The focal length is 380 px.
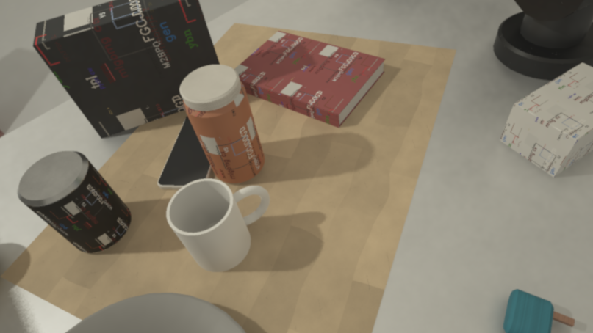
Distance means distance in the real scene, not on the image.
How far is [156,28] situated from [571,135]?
1.672 feet

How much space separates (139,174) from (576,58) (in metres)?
0.623

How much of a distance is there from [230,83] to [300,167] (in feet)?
0.506

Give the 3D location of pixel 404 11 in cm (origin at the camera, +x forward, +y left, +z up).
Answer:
(71.8, -20.3, 29.2)

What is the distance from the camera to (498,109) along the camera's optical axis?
52.8 centimetres

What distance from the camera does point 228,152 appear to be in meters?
0.449

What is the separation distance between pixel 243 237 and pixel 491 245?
263 millimetres

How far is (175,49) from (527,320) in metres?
0.518

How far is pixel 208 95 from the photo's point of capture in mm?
397

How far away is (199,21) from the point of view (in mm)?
521

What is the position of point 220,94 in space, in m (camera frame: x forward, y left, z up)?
(0.396, 0.079, 0.074)

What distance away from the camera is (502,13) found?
0.673 m

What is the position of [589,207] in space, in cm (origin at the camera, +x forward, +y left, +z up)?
(41.9, -31.9, -4.4)

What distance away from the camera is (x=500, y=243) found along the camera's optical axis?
0.406 meters

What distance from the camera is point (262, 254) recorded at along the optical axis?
431mm

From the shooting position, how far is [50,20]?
1.654 feet

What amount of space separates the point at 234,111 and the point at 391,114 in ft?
0.800

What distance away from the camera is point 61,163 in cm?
40.7
